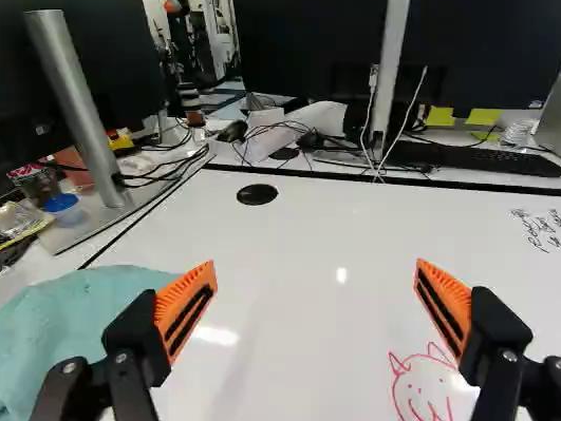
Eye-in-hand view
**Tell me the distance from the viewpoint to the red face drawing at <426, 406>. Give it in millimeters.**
Looks like 221 millimeters.

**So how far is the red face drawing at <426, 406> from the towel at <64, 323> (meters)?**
roughly 0.377 meters

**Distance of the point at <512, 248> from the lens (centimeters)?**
Around 37.3 centimeters.

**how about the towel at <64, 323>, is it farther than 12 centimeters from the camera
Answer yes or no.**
Yes.

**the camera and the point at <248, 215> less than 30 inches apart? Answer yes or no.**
Yes.

